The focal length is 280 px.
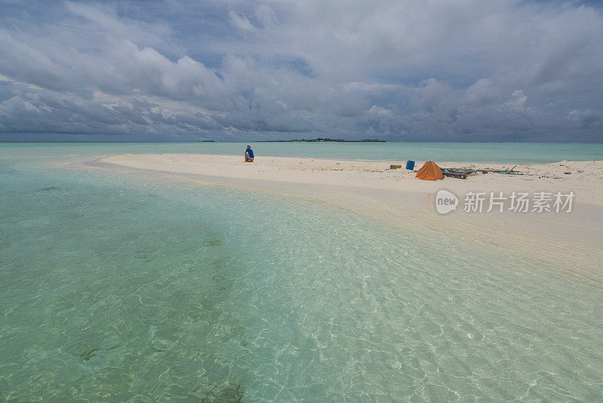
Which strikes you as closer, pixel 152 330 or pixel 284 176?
pixel 152 330

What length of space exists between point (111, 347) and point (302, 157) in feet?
159

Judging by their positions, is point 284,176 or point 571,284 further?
point 284,176

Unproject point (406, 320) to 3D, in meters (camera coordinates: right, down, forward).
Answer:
(2.03, 2.29, 5.40)

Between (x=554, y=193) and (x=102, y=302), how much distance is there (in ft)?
72.9

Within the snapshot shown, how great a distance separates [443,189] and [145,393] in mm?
18685

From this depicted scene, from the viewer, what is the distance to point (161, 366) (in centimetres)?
431

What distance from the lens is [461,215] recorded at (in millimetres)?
12438

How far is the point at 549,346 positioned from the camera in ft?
15.3

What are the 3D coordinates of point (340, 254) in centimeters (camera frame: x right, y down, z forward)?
(116, 159, 835)

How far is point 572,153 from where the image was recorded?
63.4m

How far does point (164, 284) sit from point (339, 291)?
4.10m

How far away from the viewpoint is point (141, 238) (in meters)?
9.43

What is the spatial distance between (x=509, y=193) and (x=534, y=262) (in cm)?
1115

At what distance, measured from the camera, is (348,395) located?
392 centimetres

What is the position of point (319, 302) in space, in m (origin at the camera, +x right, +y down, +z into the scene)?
(0.40, 2.18, 6.05)

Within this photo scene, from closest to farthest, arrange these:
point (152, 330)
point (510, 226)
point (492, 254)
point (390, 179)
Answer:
point (152, 330)
point (492, 254)
point (510, 226)
point (390, 179)

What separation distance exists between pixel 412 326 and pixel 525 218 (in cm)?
1008

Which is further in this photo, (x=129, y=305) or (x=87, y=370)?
(x=129, y=305)

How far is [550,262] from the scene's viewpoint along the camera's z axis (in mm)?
7652

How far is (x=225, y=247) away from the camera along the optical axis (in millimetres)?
9008

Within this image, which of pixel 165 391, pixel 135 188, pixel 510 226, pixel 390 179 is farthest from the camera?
pixel 390 179

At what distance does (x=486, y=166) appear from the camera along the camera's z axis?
109 ft
